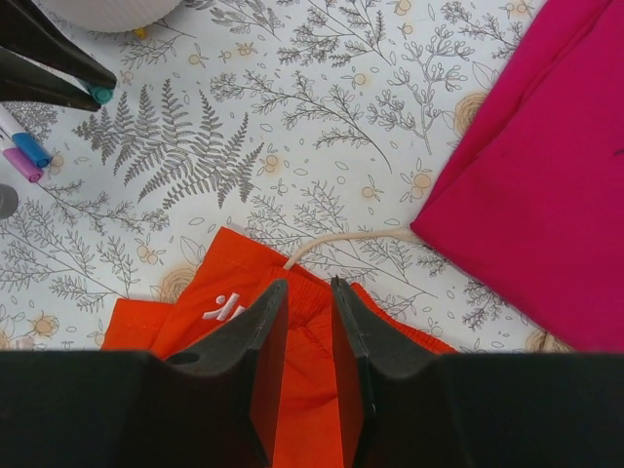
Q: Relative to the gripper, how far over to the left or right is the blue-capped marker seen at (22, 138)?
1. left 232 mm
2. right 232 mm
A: 1. left 232 mm
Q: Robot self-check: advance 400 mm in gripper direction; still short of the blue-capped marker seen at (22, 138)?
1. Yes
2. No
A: 2. No
